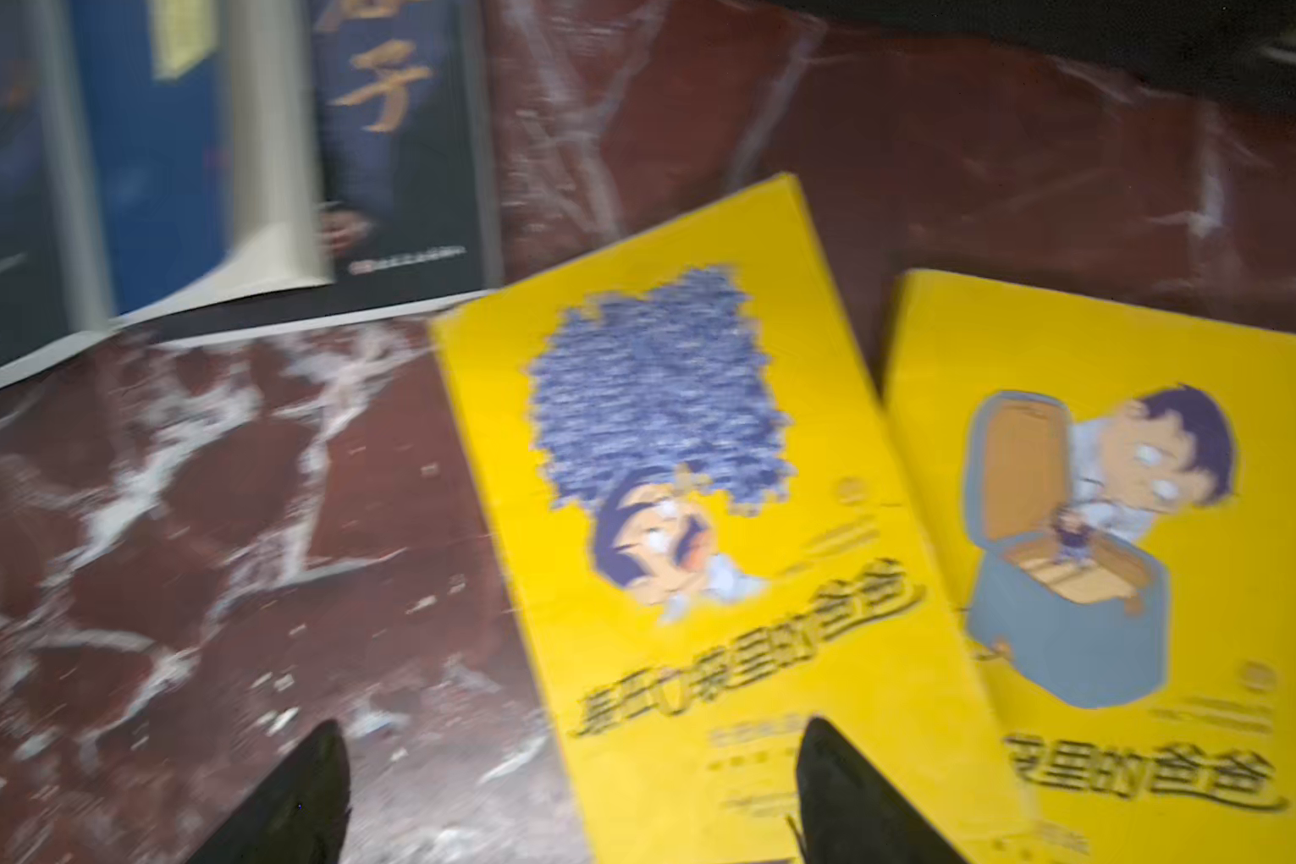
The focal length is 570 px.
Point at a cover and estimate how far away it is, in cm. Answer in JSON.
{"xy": [726, 588], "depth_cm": 20.7}
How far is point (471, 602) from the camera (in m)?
0.234
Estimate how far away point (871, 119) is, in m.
0.224
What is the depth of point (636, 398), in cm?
21.4
